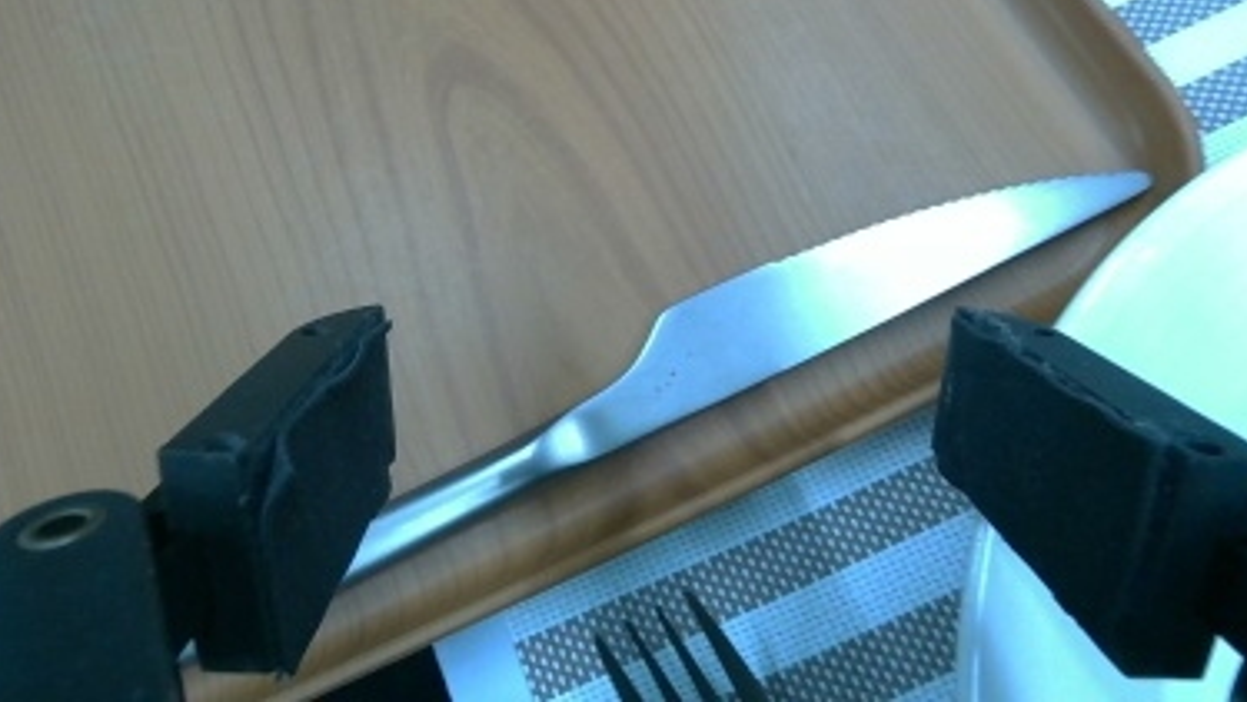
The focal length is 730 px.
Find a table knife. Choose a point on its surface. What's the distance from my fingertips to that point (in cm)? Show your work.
Where the fingertips would meet: pixel (657, 344), depth ~ 11.2 cm
Table knife: pixel (829, 311), depth ~ 13.8 cm
Forward = object depth - fingertip depth = 13.8 - 11.2 = 2.6 cm
Right of the fingertips ~ 3.5 cm
Down from the fingertips ~ -0.5 cm
Total distance = sqrt(forward**2 + right**2 + down**2) = sqrt(2.6**2 + 3.5**2 + (-0.5)**2) = 4.4 cm
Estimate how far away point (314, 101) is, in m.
0.17
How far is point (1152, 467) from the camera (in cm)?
6.3
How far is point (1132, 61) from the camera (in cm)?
14.0
